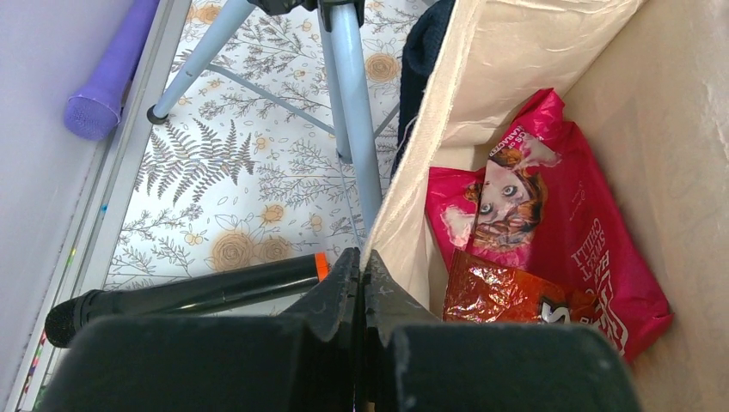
Say the depth of the black microphone @ 189,296. (in centimetres) 31.9
Need the farther of the spot at pixel 467,278 and the spot at pixel 668,209 from the camera. spot at pixel 467,278
Can you measure the black microphone @ 189,296 to the beige canvas tote @ 481,78 in centimetres? 30.3
what is distance of the beige canvas tote @ 481,78 to the camera
(in centimetres) 28.6
How far away does the magenta snack packet @ 550,206 sit from the point where this was shot in centimetres? 32.5
How far into the scene is the spot at pixel 691,148, counting from the camera in centimetres? 20.2
